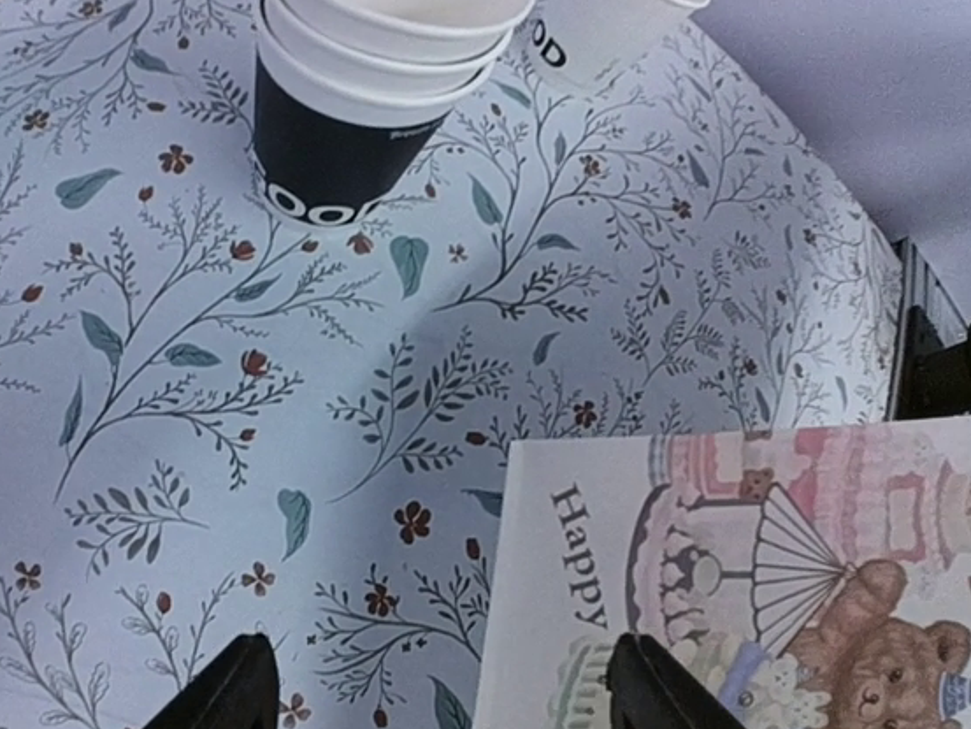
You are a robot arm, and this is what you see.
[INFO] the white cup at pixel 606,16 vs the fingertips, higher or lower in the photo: Higher.
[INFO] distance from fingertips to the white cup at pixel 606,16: 13.5 inches.
